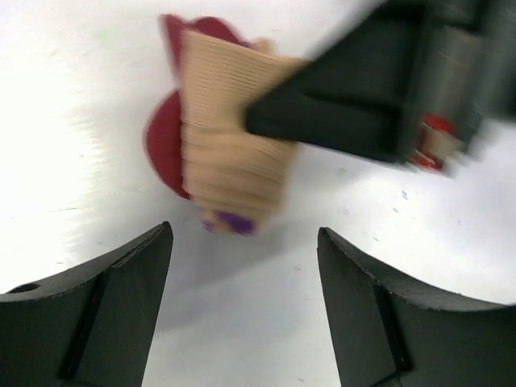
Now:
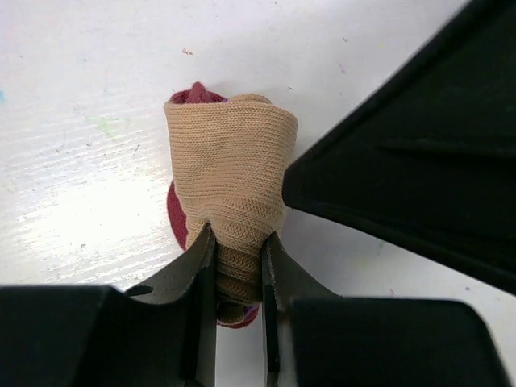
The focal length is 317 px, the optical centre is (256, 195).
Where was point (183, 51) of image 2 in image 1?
out of view
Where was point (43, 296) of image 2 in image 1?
on the gripper
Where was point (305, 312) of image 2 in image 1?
on the gripper
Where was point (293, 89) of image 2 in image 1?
[276, 35]
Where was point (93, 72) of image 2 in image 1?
out of view
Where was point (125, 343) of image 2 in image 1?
on the gripper
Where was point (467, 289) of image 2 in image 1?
[393, 210]
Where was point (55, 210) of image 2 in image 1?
[51, 121]
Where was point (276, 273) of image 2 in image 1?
on the gripper
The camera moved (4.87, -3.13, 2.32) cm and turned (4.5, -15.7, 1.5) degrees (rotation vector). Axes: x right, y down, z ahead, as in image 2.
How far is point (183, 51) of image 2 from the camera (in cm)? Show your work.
Match in image 1: out of view, so can't triangulate
Depth by eye ≈ 18.5 cm
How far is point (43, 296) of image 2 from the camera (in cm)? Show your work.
Match in image 1: it moves with the camera, so can't triangulate
Depth by eye ≈ 3.4 cm
